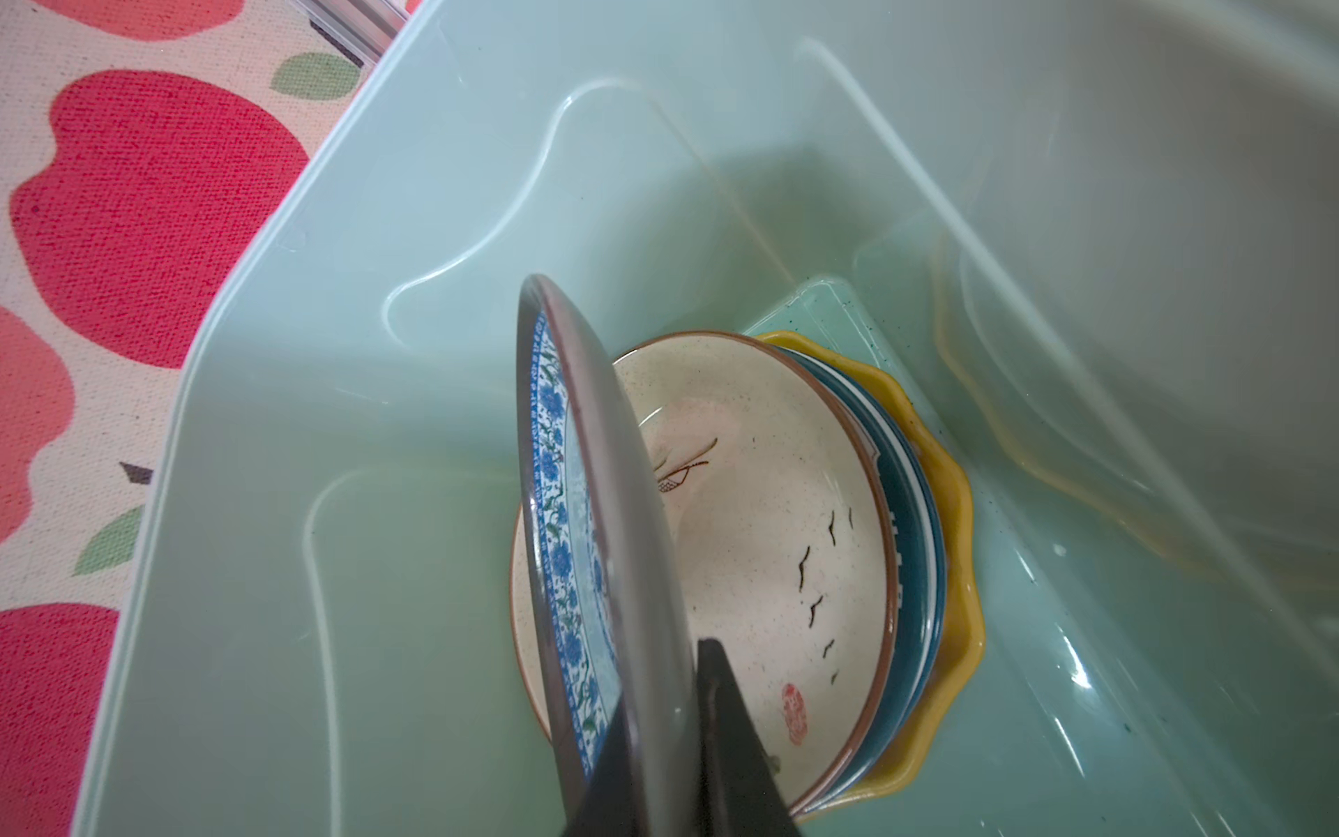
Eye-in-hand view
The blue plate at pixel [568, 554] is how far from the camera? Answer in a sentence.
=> The camera sees the blue plate at pixel [568, 554] at a depth of 6.6 in.
